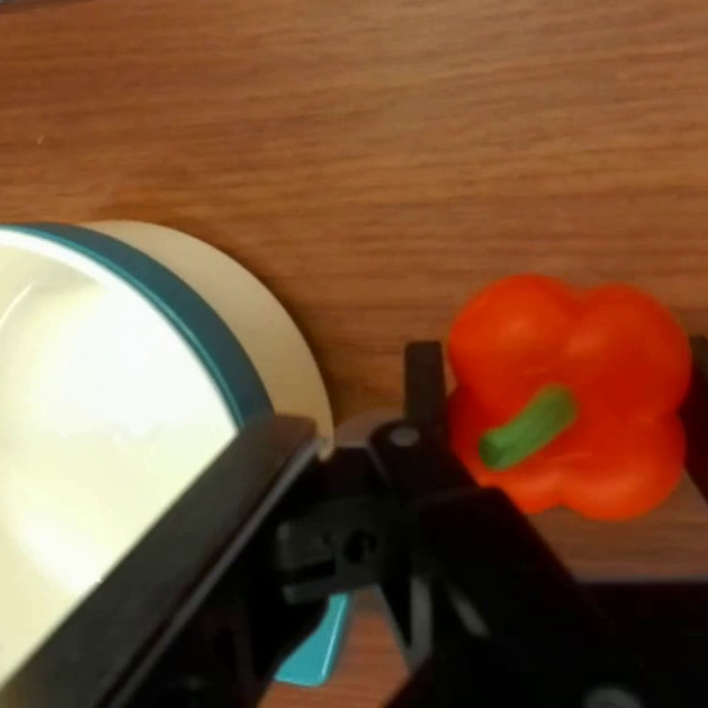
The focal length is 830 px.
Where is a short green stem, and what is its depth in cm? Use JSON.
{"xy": [529, 430], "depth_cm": 14.2}
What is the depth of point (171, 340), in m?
0.161
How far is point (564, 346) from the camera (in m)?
0.157
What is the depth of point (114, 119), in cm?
23.8
